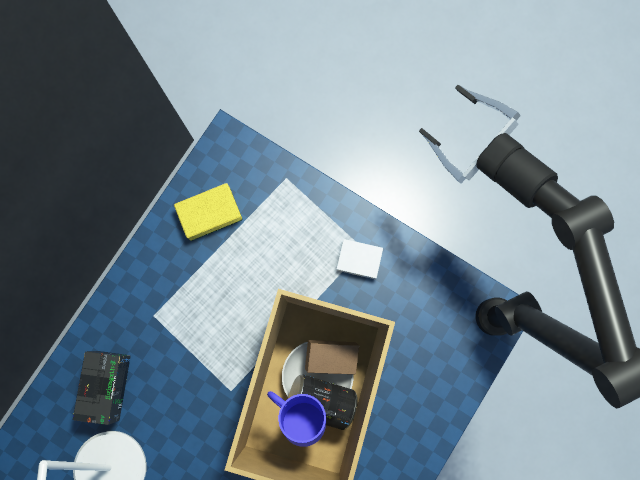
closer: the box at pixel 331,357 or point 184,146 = The box at pixel 331,357.
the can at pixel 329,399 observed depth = 3.9 feet.
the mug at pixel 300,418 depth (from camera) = 3.8 feet.
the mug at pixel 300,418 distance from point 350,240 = 1.2 feet.
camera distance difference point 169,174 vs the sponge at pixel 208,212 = 2.2 feet.
